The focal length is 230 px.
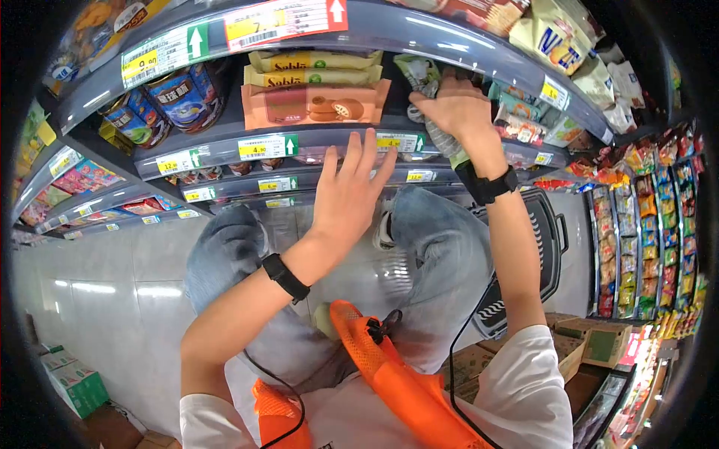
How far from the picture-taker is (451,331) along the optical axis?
37.5 centimetres

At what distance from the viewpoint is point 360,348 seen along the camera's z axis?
0.378 metres

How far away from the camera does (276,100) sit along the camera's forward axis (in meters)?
0.257

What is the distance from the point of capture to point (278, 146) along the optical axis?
12.89 inches

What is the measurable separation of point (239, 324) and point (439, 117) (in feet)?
1.180

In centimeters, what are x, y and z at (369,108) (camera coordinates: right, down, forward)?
(1.0, -16.9, 30.8)

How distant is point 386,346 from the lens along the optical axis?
16.61 inches

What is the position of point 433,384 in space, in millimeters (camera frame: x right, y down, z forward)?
(94, 212, 239)

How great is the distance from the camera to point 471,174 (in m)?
0.288

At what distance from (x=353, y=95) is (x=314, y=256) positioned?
8.57 inches

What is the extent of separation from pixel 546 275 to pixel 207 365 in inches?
38.40

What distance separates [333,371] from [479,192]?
0.422 metres

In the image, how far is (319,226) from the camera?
267 mm

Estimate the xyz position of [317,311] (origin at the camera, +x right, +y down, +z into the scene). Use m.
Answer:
(-0.153, 0.296, 0.730)

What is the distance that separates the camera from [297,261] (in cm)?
25.3

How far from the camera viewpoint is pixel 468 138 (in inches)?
9.60
